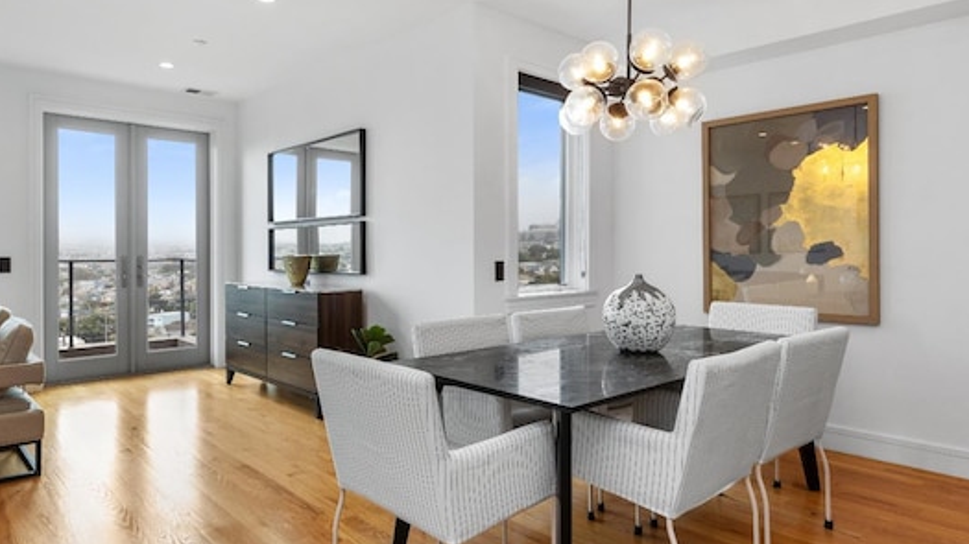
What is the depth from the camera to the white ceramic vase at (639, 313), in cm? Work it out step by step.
Edges: (639, 273), (639, 354)
True span across the line of sight ~ 31.2 cm
Apparent span = 354 - 273 = 81 px
Focal length ~ 650 px
Depth = focal length * true span / apparent span = 650 * 31.2 / 81 = 250.4 cm
